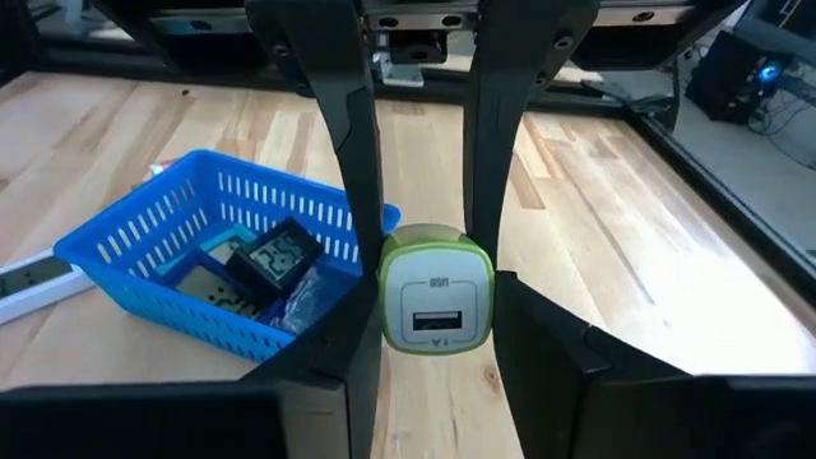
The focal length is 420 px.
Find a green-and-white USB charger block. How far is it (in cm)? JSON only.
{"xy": [435, 263], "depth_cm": 10.1}
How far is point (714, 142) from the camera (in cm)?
251.2
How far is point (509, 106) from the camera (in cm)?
11.4
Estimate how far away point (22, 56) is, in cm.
44.1
